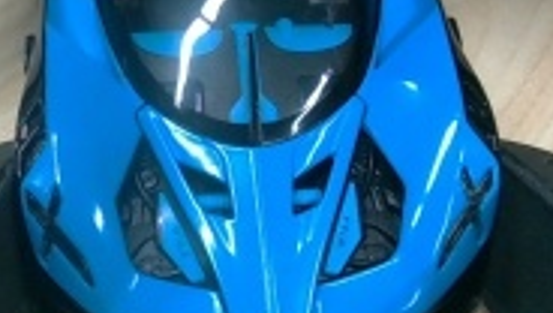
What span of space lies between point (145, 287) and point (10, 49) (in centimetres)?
6.9

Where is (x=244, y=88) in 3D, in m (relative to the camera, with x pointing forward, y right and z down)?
(0.085, -0.004, -0.009)

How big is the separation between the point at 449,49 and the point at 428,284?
32 mm

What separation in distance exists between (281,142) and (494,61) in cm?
6.9

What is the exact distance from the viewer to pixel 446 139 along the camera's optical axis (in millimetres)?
84

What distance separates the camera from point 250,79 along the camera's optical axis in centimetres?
8.5

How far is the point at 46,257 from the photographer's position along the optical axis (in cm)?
7.5

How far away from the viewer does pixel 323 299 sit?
7.8 cm

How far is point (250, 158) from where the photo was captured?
3.19 inches

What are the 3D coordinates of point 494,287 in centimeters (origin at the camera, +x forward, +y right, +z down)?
(9.1, 2.8, 1.7)

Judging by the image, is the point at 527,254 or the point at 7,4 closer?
the point at 527,254

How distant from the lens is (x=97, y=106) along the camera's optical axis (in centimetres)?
8.1

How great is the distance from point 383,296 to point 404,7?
40 millimetres

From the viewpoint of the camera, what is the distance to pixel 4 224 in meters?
0.075

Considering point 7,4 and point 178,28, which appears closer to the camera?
point 178,28

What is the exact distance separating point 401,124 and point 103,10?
43 millimetres

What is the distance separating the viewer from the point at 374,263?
8.0 centimetres

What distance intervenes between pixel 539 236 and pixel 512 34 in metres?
0.069

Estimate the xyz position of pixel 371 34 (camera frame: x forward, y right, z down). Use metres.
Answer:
(0.091, 0.013, -0.017)

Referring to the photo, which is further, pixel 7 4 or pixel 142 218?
pixel 7 4

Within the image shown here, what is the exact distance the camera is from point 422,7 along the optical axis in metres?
0.094
